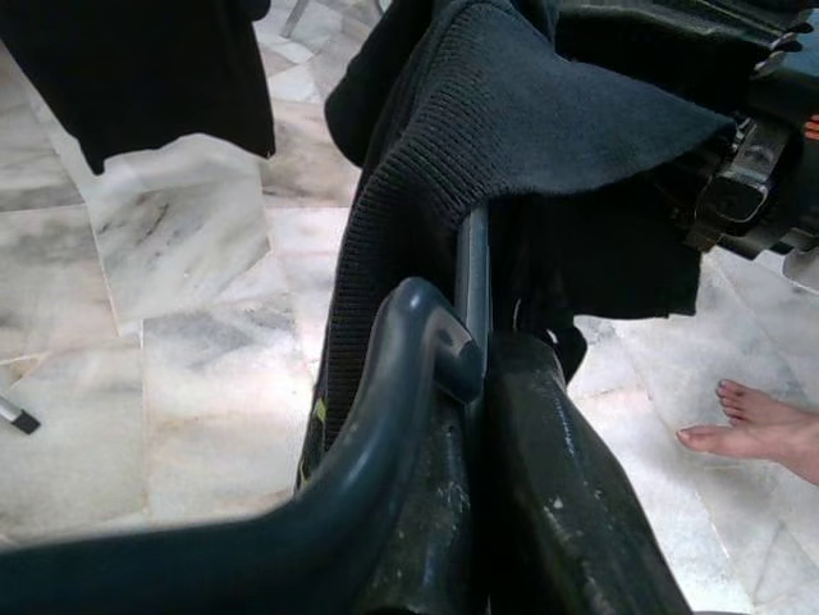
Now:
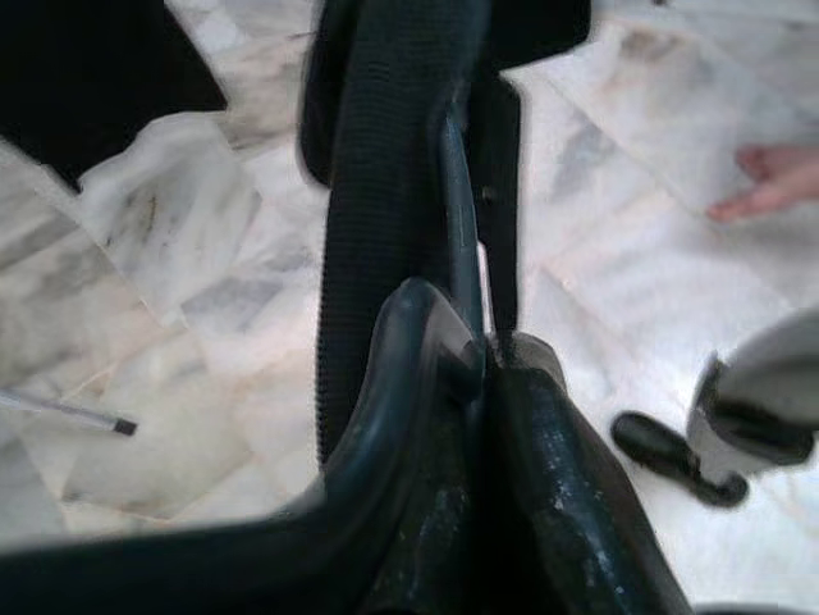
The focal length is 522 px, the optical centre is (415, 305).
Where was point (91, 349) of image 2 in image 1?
[32, 327]
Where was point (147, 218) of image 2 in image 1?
[152, 222]
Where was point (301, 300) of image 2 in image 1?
[265, 361]
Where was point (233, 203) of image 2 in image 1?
[240, 241]
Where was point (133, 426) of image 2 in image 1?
[36, 425]
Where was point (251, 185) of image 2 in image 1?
[265, 231]
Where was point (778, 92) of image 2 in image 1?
[770, 342]
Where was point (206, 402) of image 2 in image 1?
[124, 429]
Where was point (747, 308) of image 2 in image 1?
[689, 540]
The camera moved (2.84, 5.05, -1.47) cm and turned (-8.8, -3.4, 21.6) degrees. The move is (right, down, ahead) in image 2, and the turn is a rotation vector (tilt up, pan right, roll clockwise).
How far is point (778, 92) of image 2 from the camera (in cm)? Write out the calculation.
Same point in image 1: (770, 342)
Lens distortion: small
With the camera's turn undone = (770, 342) rotated by (8.8, 3.4, -21.6) degrees = (797, 115)
Parallax in y = 115 - 92 = 23 px
Pixels from centre = 115 - 305 = -190 px
Depth = (focal length * move down - pixels from centre * move ahead) / parallax = (522 * 5.05 - (-190) * (-1.47)) / 23 = (2636.1 - 279.3) / 23 = 2356.8 / 23 = 102.5 cm
